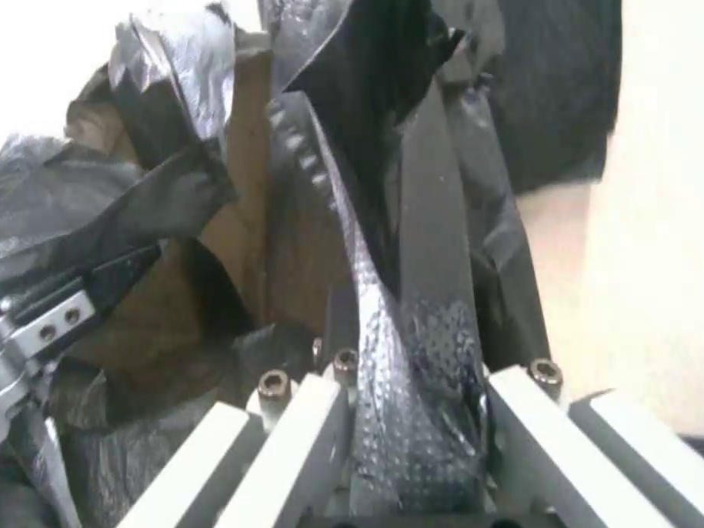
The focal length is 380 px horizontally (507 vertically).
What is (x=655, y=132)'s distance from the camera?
35.1 cm

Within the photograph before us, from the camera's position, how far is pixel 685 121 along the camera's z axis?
340 mm

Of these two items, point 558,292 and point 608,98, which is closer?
point 608,98

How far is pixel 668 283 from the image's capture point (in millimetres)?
418

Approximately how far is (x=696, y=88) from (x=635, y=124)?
0.148 ft

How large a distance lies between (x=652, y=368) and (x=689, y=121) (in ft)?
0.82

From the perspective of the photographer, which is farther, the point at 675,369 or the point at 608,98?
the point at 675,369

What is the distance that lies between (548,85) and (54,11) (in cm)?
61.1

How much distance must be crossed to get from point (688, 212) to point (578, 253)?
102mm

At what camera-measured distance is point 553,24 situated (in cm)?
31.5

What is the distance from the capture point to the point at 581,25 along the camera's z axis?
311 millimetres

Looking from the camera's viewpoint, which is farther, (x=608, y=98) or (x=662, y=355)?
(x=662, y=355)

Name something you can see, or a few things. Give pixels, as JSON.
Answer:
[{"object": "film", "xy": [411, 389]}]

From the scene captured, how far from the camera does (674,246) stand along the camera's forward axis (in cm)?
39.7

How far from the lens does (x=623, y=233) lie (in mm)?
408

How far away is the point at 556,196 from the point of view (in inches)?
16.37

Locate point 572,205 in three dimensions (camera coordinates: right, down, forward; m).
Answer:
(0.245, -0.048, 0.414)

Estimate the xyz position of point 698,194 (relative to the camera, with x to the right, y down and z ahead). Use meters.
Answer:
(0.340, -0.051, 0.365)
